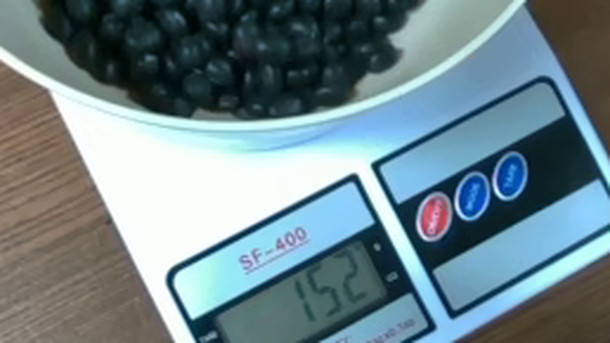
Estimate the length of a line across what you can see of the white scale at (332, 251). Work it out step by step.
Physical size ≈ 15.2 cm
Edge pixels: (144, 283), (563, 74)
Size in the image = √((563 − 144)² + (283 − 74)²) = 468 px
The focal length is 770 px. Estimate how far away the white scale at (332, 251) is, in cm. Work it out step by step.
Distance from the camera = focal length × physical size ÷ size in the image = 770 × 15.2 ÷ 468 = 25.0 cm
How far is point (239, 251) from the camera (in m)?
0.240
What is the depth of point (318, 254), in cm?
24.2
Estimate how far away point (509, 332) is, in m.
0.262
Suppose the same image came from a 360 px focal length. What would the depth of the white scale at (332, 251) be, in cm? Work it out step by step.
Distance from the camera = focal length × physical size ÷ size in the image = 360 × 15.2 ÷ 468 = 11.7 cm
